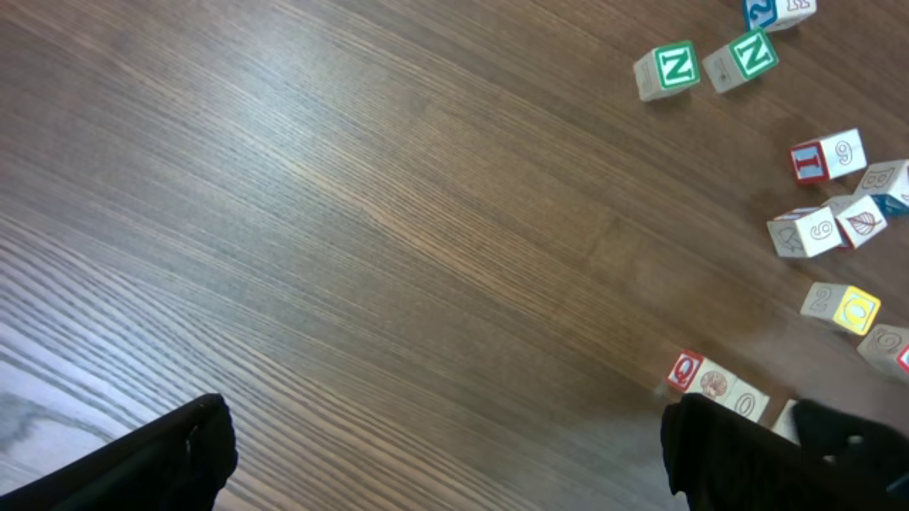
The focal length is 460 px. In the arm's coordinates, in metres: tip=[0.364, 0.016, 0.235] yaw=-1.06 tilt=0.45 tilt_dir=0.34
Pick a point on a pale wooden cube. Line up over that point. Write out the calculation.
Pale wooden cube: at (803, 229)
Going straight down, the gripper lands at: (425, 297)
Offset right in the picture ≈ 0.273 m
Offset up in the picture ≈ 0.052 m
Picture right, in the arm's axes = (cos(yaw), sin(yaw)) = (cos(-1.06), sin(-1.06)) = (0.489, -0.872)
Picture up, in the arm's axes = (-sin(yaw), cos(yaw)) = (0.872, 0.489)
Move = offset right × picture right + offset up × picture up = 0.273 × (0.489, -0.872) + 0.052 × (0.872, 0.489) = (0.179, -0.213) m
Goal = tip + move = (0.364, 0.016) + (0.179, -0.213) = (0.543, -0.197) m
Length of the move = √(0.179² + (-0.213)²) = 0.278 m
Lined up before the move (within 0.02 m)? 0.278 ≥ 0.02, so no
